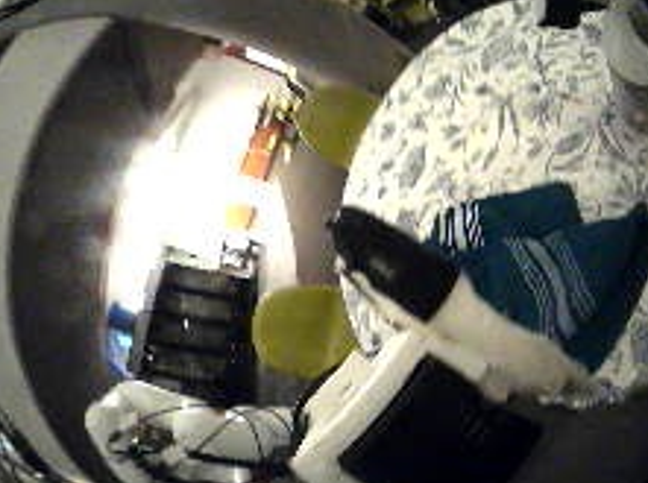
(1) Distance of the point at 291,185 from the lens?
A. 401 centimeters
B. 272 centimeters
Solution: A.
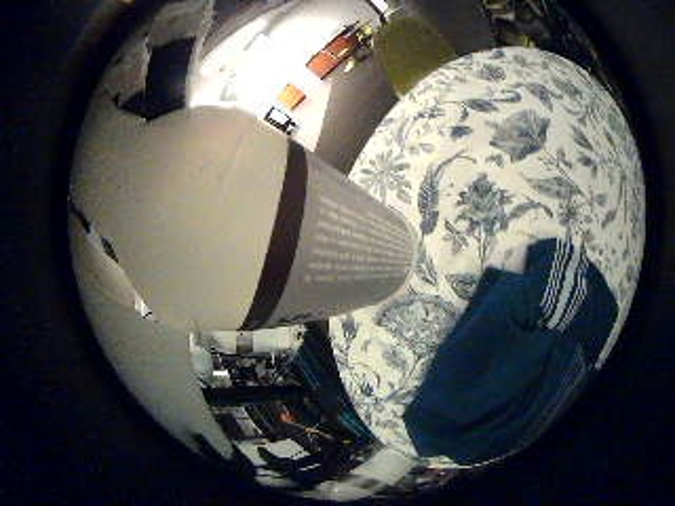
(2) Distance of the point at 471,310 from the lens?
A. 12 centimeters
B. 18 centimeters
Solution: A.
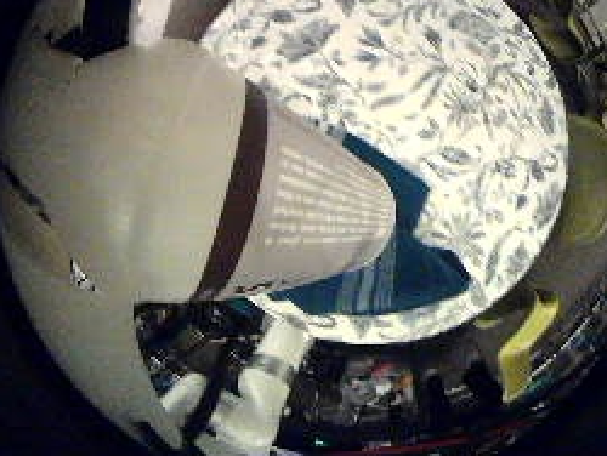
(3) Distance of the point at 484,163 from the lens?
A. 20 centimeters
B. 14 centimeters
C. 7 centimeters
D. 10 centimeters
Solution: A.
